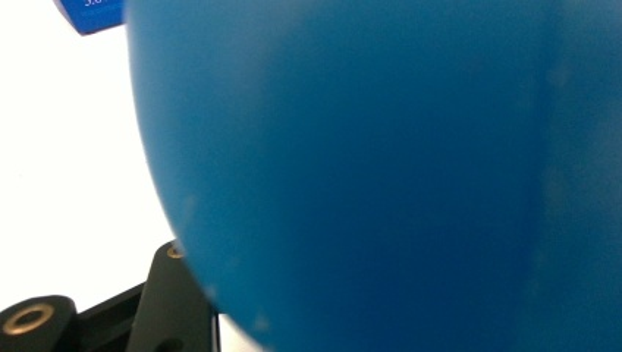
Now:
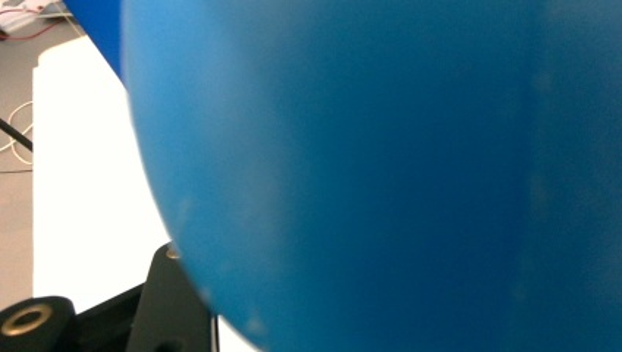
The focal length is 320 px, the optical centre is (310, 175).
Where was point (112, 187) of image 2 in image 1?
[34, 85]
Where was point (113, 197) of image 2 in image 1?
[36, 92]
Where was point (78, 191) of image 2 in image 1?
out of view
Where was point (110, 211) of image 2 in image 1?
[33, 104]
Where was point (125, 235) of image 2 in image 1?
[54, 120]
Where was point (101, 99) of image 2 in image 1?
[16, 21]
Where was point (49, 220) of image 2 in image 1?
out of view
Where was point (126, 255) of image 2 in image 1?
[57, 136]
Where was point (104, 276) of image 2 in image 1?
[27, 155]
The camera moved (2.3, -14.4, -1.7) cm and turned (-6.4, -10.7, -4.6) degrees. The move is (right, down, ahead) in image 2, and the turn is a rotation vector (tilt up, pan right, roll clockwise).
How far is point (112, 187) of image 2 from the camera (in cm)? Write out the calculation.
In image 1: (34, 85)
Lens distortion: small
Corrected for the turn = (34, 85) rotated by (6.4, 10.7, 4.6) degrees = (125, 41)
Parallax in y = 41 − 187 = -146 px
Pixels from centre = 41 − 175 = -134 px
Depth = (focal length × move down − pixels from centre × move ahead) ÷ parallax = (320 × (-14.4) − (-134) × (-1.7)) ÷ (-146) = (-4608 − 227.8) ÷ (-146) = -4835.8 ÷ (-146) = 33.1 cm
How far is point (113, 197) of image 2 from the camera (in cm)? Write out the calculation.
In image 1: (36, 92)
Lens distortion: small
Corrected for the turn = (36, 92) rotated by (6.4, 10.7, 4.6) degrees = (126, 48)
Parallax in y = 48 − 197 = -149 px
Pixels from centre = 48 − 175 = -127 px
Depth = (focal length × move down − pixels from centre × move ahead) ÷ parallax = (320 × (-14.4) − (-127) × (-1.7)) ÷ (-149) = (-4608 − 215.9) ÷ (-149) = -4823.9 ÷ (-149) = 32.4 cm
